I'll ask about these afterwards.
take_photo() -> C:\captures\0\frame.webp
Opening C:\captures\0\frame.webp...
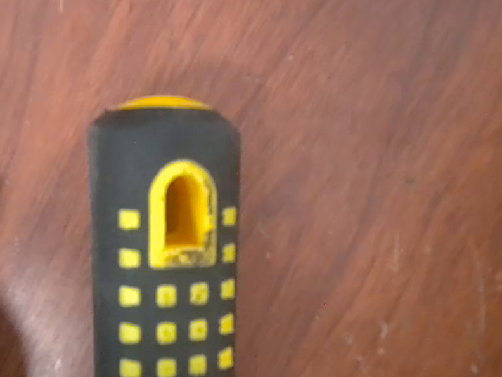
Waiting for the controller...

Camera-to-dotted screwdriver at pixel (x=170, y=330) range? 6.3 cm
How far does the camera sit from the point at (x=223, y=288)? 6.7 cm
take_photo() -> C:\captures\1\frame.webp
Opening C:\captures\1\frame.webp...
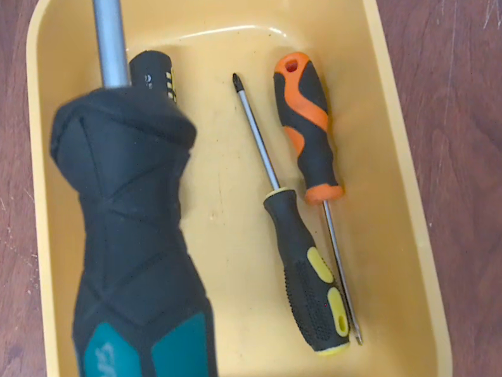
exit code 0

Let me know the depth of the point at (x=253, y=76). 27.2 cm
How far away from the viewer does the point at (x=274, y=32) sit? 27.8 cm
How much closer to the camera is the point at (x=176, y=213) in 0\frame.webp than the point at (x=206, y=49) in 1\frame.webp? 20.8 cm
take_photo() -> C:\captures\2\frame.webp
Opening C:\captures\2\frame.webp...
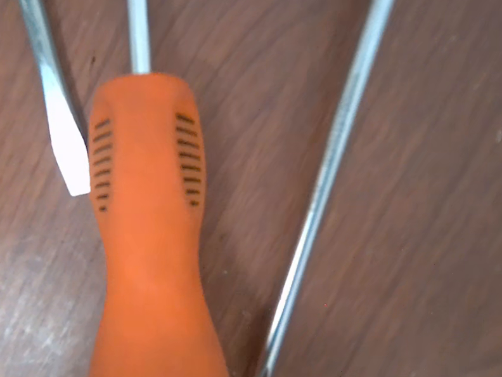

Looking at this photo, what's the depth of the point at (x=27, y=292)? 8.8 cm
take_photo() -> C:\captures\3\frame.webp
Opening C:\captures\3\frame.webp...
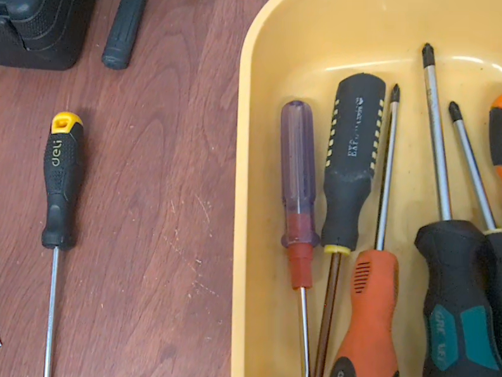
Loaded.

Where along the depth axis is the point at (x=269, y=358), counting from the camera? 22.7 cm
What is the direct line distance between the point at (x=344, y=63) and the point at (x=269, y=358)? 17.0 cm
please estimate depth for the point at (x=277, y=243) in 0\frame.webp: 9.3 cm
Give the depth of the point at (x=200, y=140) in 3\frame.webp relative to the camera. 28.8 cm
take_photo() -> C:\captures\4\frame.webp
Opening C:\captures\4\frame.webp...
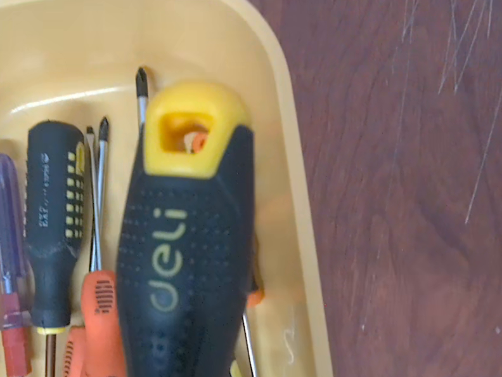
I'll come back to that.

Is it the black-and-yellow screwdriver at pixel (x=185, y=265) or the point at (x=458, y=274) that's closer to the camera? the black-and-yellow screwdriver at pixel (x=185, y=265)
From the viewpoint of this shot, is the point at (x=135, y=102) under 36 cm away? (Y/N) Y
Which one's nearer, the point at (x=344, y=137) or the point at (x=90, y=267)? the point at (x=90, y=267)
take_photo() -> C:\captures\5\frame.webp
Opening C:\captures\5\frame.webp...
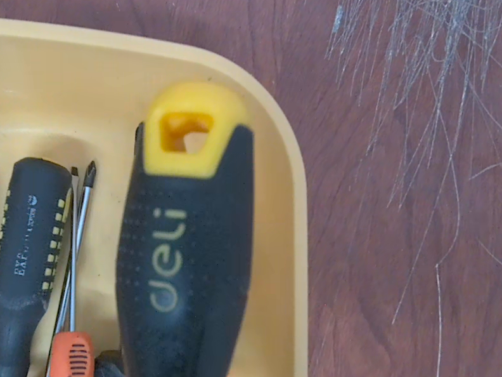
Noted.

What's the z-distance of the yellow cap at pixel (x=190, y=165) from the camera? 8.7 cm
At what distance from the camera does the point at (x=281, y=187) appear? 17.7 cm
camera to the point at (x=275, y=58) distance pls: 25.6 cm
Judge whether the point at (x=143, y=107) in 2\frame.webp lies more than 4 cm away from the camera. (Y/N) Y
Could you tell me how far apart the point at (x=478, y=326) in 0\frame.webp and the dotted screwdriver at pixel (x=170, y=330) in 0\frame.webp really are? 7.2 cm
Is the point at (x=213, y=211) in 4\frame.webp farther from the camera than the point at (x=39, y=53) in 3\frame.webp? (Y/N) N
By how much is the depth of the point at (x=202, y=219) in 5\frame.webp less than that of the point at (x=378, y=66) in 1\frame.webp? 12.7 cm
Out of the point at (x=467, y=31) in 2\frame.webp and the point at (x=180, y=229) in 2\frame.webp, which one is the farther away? the point at (x=467, y=31) in 2\frame.webp
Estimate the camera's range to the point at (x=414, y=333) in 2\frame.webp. 10.5 cm
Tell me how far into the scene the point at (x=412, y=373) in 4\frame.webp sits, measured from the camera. 22.0 cm
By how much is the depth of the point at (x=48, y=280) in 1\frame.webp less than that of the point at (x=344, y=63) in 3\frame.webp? 11.3 cm
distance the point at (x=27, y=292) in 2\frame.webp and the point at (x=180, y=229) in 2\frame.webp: 4.4 cm
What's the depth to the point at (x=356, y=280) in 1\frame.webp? 24.1 cm
